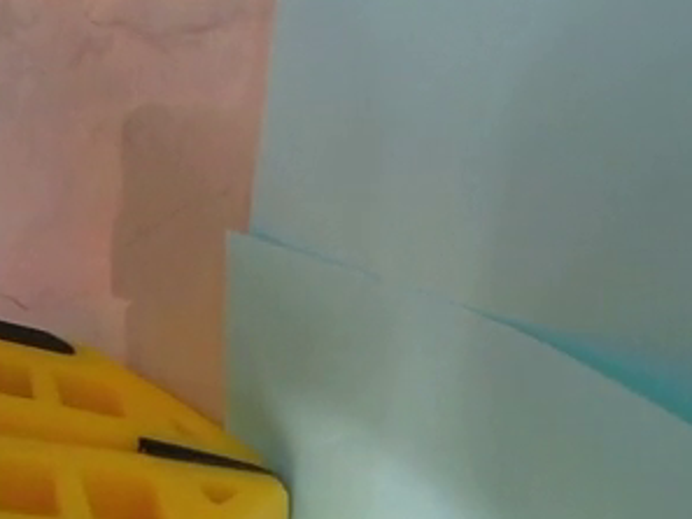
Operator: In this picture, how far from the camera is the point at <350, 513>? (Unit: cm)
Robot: In camera coordinates, the point at <350, 513> has a depth of 12.3 centimeters.
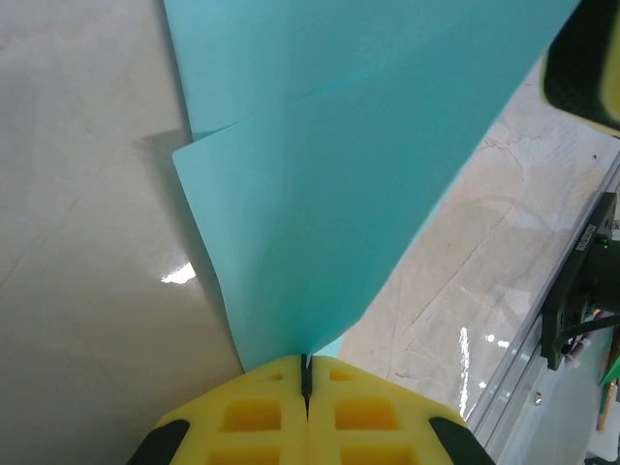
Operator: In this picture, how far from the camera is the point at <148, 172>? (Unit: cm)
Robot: In camera coordinates, the point at <148, 172> has a depth of 6.2 centimeters.
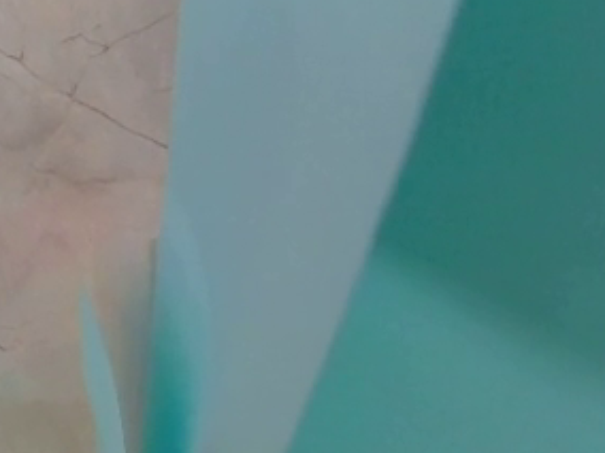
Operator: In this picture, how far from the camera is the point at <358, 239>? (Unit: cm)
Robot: In camera coordinates, the point at <358, 239> has a depth of 12.2 centimeters.
